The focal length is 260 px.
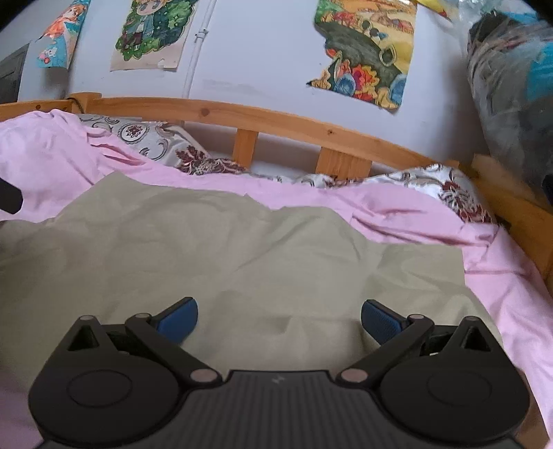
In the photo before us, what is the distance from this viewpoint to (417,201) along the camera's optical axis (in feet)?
1.16

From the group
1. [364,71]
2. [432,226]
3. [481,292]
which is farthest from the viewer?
[364,71]

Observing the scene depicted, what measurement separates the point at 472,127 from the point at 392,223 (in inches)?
19.10

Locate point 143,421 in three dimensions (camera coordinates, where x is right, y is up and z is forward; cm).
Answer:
(-2.7, -3.6, 3.6)

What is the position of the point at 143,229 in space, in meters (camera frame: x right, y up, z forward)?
(-0.155, 0.014, 0.263)

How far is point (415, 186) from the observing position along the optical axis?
16.11 inches

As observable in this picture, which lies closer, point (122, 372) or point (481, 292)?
point (122, 372)

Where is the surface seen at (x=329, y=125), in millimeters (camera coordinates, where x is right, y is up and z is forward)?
(104, 246, 504)

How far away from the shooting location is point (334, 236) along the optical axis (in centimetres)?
28.6

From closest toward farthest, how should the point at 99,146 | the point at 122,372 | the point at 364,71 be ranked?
the point at 122,372 < the point at 99,146 < the point at 364,71

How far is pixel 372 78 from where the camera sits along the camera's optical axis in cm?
50.5

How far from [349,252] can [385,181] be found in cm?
24.8

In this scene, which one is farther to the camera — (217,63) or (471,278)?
(217,63)

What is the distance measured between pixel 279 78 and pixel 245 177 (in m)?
0.27

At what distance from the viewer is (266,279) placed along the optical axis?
0.23 metres

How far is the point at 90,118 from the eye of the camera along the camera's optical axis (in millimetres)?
409

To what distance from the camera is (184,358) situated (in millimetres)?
64

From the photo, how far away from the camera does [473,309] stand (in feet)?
0.57

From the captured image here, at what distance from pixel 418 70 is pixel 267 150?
17.63 inches

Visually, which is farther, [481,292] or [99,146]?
[99,146]

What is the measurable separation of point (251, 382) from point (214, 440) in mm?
20

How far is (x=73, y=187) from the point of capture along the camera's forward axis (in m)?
0.31

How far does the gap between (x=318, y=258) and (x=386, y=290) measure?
7.7cm
